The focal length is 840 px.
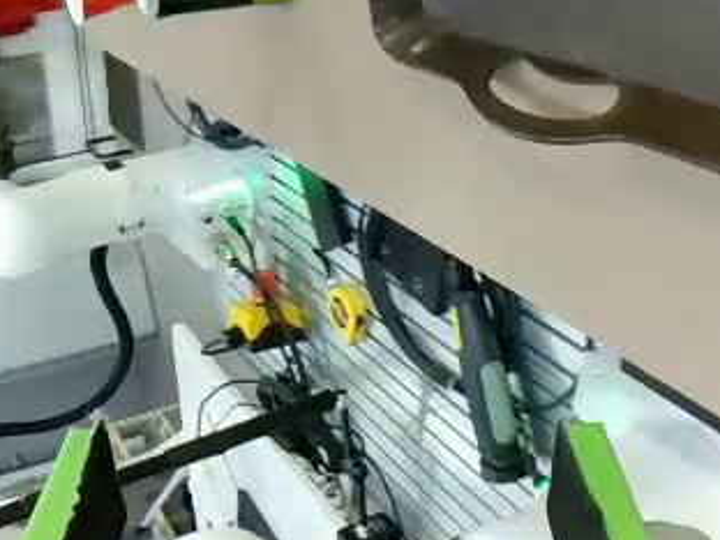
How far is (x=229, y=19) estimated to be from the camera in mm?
748

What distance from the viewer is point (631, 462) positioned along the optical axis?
571mm

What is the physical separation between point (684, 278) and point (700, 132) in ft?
0.252

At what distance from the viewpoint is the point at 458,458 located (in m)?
0.864

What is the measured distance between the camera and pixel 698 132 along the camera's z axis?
1.059 ft

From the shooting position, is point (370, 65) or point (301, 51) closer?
point (370, 65)

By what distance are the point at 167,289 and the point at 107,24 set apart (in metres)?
3.351

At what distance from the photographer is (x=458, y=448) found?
0.859 meters

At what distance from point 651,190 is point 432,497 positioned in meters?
0.631

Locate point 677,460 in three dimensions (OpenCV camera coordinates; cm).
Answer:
(22.6, 13.7, 55.5)

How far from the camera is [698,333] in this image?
0.370 metres

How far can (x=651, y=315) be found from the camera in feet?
1.292

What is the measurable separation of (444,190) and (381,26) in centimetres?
10.9

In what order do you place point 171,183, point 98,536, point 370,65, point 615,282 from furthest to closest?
1. point 171,183
2. point 370,65
3. point 615,282
4. point 98,536

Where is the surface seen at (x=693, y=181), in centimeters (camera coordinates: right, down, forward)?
(14.9, -3.8, 35.1)

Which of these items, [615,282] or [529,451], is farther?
[529,451]

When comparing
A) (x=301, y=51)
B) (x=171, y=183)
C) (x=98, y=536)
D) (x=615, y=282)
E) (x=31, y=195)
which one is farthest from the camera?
(x=171, y=183)

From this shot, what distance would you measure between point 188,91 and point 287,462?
54.2 centimetres

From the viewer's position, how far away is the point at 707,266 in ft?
1.168

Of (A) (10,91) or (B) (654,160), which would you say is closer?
(B) (654,160)

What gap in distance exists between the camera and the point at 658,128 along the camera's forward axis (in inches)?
13.25

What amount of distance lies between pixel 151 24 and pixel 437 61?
60.3 cm

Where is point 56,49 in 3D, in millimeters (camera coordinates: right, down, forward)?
(-1667, -1203, 4270)
